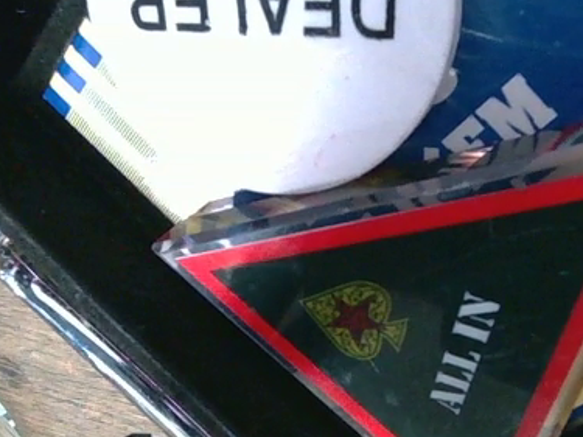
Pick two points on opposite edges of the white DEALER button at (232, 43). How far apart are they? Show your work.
Actual span ≈ 4.4 cm
Edges: (103, 43), (456, 43)
Apparent span = 456 - 103 = 353 px
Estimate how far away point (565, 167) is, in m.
0.064
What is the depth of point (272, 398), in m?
0.101
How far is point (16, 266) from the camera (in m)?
0.127
